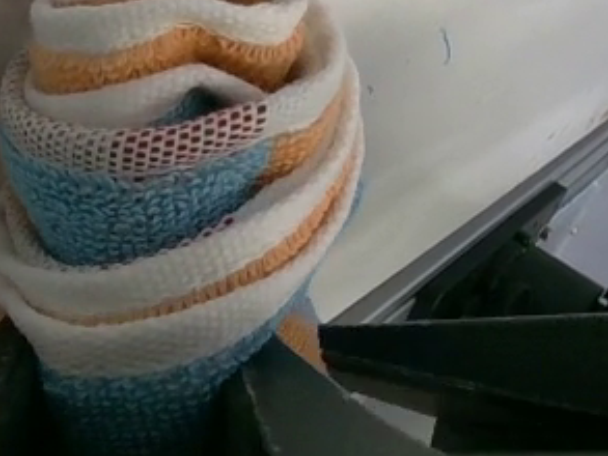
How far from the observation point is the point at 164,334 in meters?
0.096

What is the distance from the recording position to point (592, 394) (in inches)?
6.15

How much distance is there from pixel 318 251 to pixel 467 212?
35.1 cm

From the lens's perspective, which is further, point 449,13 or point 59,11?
point 449,13

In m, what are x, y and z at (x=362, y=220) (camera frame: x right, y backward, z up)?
(0.021, -0.310, 0.003)

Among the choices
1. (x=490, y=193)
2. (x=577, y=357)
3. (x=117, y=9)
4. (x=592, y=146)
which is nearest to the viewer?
(x=117, y=9)

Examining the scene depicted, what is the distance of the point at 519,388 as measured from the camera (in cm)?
16.5

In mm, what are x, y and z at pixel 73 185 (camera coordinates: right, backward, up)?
(-27, -93, 5)

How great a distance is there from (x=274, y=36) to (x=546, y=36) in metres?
0.292

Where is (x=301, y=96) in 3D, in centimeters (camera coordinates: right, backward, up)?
(0.0, -10.2, 1.7)

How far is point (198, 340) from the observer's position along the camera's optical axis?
98 mm

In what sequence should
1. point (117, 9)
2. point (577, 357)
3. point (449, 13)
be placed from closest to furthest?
point (117, 9) < point (577, 357) < point (449, 13)

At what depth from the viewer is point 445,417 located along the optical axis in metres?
0.193

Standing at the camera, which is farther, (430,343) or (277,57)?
(430,343)

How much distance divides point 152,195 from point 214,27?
23mm

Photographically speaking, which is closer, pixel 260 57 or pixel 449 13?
pixel 260 57

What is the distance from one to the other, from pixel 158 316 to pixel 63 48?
0.034m

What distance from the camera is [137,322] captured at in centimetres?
9.5

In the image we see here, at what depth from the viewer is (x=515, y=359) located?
0.168 meters

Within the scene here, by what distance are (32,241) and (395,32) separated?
155 millimetres

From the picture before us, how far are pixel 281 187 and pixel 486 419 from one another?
9.7 cm

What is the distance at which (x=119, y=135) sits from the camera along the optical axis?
0.091m

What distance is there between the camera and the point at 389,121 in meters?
0.272
